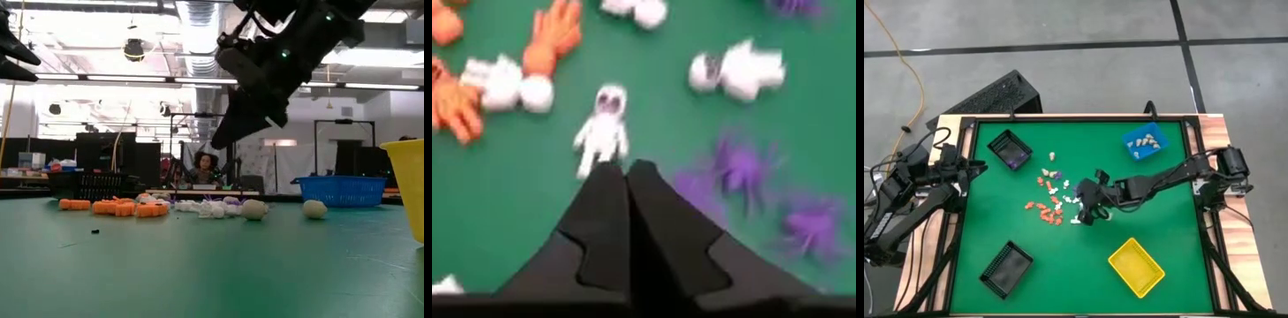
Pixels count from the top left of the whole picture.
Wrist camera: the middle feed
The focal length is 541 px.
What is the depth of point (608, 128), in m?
0.19
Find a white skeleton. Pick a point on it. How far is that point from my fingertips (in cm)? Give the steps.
Where the fingertips would meet: at (625, 187), depth ≈ 10.9 cm
White skeleton: at (603, 128), depth ≈ 19.2 cm
Ahead = object depth − fingertip depth = 19.2 − 10.9 = 8.3 cm
Right of the fingertips ≈ 0.0 cm
Down from the fingertips ≈ -0.7 cm
Distance = √(ahead² + right² + down²) = √(8.3² + 0.0² + (-0.7)²) = 8.3 cm
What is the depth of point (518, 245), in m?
0.18
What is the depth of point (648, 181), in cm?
9.6
